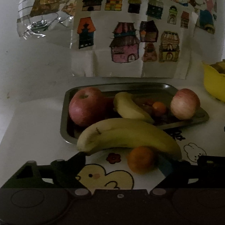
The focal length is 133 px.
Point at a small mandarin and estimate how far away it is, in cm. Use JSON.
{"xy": [141, 160], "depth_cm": 14.3}
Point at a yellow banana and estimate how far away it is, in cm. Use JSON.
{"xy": [128, 134], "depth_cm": 16.3}
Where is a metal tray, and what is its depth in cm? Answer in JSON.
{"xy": [198, 120], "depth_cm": 24.2}
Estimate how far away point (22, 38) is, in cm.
20.5
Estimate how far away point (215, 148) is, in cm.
19.1
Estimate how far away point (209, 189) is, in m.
0.052
